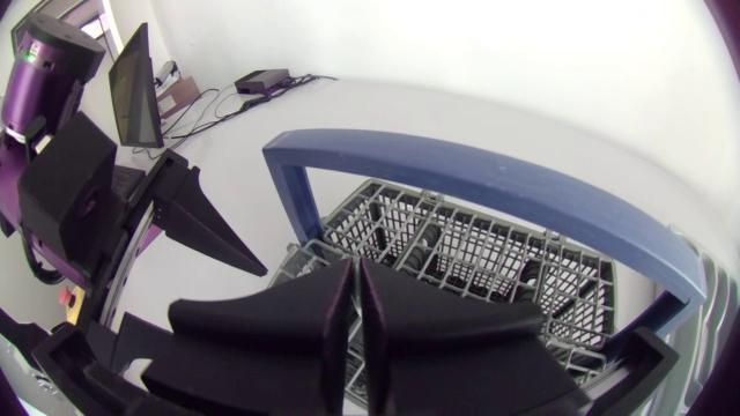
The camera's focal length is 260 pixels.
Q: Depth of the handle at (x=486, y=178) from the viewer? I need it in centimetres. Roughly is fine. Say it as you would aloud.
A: Six centimetres
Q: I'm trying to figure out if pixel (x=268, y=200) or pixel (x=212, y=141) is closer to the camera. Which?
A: Pixel (x=268, y=200)
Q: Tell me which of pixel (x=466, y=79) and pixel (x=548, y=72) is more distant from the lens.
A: Pixel (x=466, y=79)
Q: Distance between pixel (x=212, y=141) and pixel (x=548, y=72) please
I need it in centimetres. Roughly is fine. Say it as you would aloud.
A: Eighty-six centimetres
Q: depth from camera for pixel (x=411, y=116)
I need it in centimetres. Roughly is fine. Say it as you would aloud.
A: Fifty-three centimetres
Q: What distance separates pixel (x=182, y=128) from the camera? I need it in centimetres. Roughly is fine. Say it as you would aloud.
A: Eighty-three centimetres
